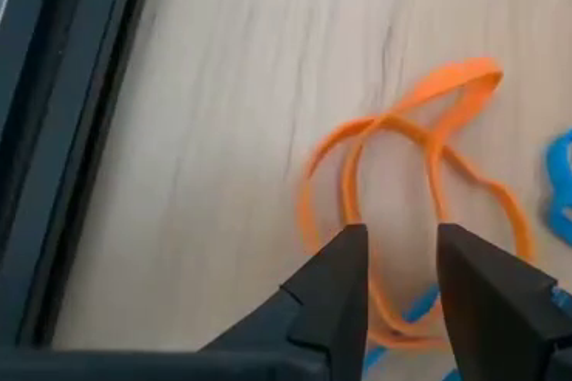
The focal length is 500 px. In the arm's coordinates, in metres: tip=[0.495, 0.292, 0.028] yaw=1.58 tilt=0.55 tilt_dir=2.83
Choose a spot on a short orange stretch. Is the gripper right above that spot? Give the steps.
Short orange stretch: pixel (473, 76)
Spot straight below the gripper: (386, 254)
Offset right in the image ≈ 0.025 m
Offset up in the image ≈ 0.048 m
Image right, in the arm's axes = (cos(yaw), sin(yaw)) = (cos(1.58), sin(1.58)) = (-0.009, 1.000)
Image up, in the arm's axes = (-sin(yaw), cos(yaw)) = (-1.000, -0.009)
Move = offset right × image right + offset up × image up = 0.025 × (-0.009, 1.000) + 0.048 × (-1.000, -0.009) = (-0.048, 0.025) m
New position = tip + move = (0.495, 0.292) + (-0.048, 0.025) = (0.447, 0.317) m
Length of the move = √((-0.048)² + 0.025²) = 0.054 m
Lined up (within 0.02 m)? 0.054 ≥ 0.02, so no
